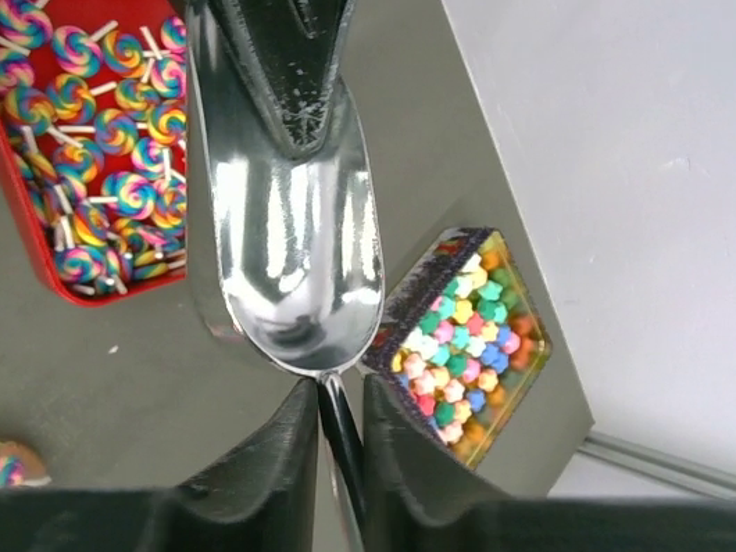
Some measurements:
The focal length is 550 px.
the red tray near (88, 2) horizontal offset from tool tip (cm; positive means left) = 15.1
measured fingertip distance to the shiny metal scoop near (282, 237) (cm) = 4.3
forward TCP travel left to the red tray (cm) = 25.9
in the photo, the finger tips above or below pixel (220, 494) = above
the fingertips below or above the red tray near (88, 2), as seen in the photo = below
